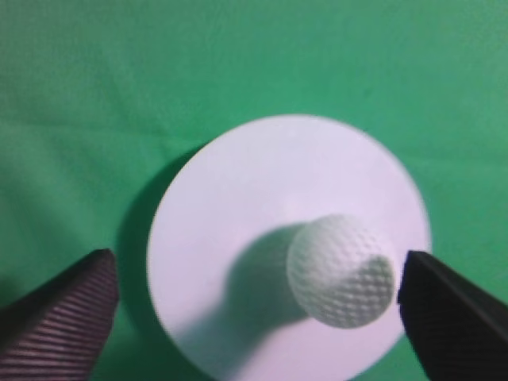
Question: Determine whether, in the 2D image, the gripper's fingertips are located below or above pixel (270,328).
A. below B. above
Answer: B. above

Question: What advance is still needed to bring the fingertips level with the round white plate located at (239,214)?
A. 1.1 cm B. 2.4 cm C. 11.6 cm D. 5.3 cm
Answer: D. 5.3 cm

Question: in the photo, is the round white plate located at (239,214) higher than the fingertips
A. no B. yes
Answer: B. yes

